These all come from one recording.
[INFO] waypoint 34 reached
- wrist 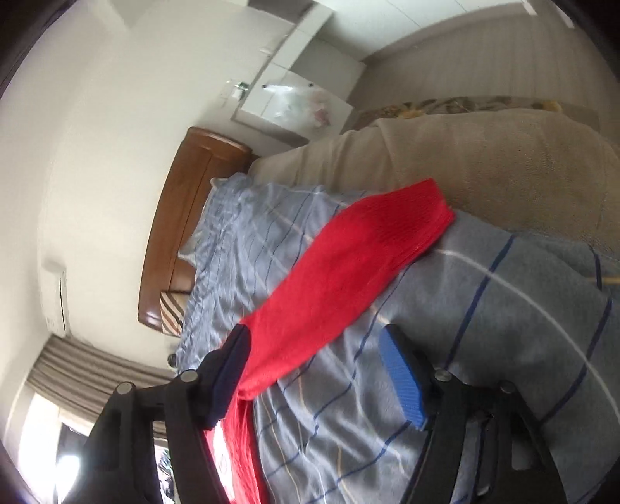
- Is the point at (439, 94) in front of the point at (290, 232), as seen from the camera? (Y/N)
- N
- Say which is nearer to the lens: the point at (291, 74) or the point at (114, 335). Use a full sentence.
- Measured from the camera, the closer of the point at (291, 74) and the point at (114, 335) is the point at (291, 74).
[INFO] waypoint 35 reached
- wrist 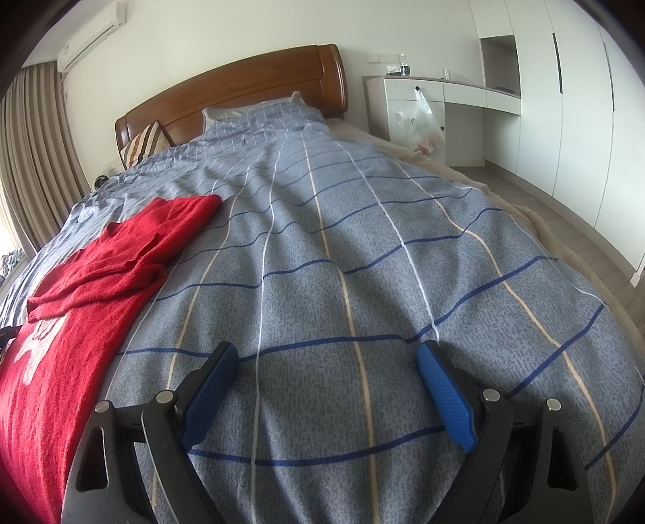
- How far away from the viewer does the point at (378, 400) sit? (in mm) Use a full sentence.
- In this image, the depth of the point at (378, 400) is roughly 81 mm.
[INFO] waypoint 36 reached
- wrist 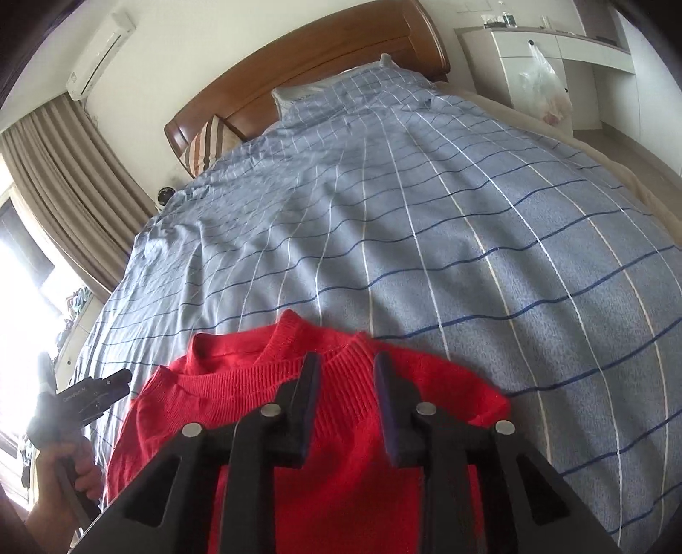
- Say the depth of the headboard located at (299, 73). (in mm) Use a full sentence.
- From the lens, the headboard located at (299, 73) is about 980 mm away.
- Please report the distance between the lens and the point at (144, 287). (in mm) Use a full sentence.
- The point at (144, 287) appears at a camera distance of 552 mm.
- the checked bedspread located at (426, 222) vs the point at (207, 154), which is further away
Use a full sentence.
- Comparing how far the checked bedspread located at (426, 222) and the point at (207, 154) are from the camera, the farther is the point at (207, 154).
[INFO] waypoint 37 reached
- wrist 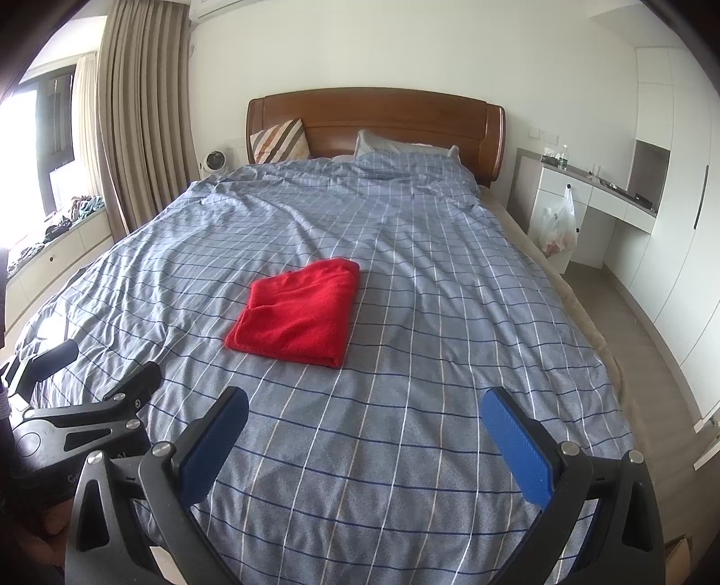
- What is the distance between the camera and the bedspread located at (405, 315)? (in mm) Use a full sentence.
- The estimated depth of the bedspread located at (405, 315) from the camera is 464 mm.
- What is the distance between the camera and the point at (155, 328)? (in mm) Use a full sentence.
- In camera coordinates, the point at (155, 328) has a depth of 412 mm.
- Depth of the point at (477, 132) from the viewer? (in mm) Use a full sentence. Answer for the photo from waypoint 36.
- From where the picture was taken, the point at (477, 132) is about 292 mm away.
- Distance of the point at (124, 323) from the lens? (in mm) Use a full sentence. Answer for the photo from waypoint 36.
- The distance between the camera and the point at (124, 323) comes out to 462 mm.
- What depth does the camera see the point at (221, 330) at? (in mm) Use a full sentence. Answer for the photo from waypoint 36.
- The distance between the lens and the point at (221, 330) is 252 mm.
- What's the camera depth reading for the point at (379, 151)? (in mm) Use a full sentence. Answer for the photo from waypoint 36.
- The z-distance from the camera to the point at (379, 151) is 401 mm.
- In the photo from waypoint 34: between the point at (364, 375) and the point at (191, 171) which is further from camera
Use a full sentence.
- Of the point at (364, 375) and the point at (191, 171), the one with the larger depth is the point at (191, 171).
